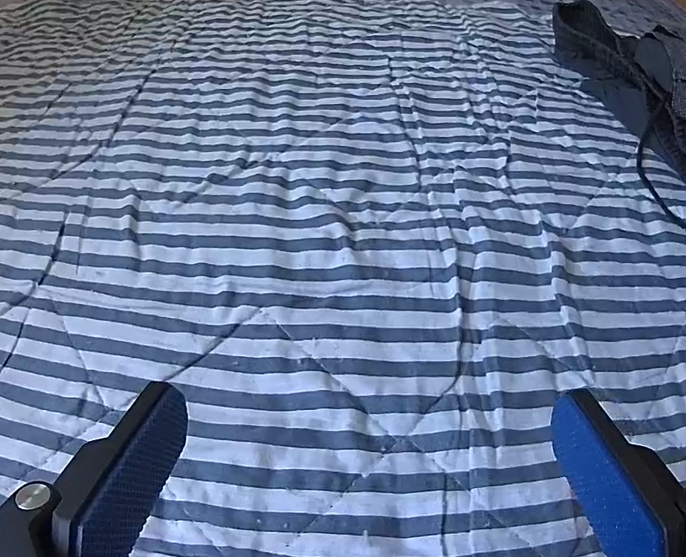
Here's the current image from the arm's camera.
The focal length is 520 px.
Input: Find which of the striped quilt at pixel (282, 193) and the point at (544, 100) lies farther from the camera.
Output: It's the point at (544, 100).
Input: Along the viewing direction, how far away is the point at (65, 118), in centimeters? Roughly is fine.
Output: Estimated at 46 centimeters.
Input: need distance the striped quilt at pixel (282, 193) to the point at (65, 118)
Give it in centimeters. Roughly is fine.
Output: 27 centimeters or so.
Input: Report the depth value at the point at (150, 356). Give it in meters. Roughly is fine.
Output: 0.29 meters, roughly.
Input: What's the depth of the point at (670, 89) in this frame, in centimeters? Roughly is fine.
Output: Maybe 44 centimeters.
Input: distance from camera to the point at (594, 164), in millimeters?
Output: Estimated at 431 millimeters.
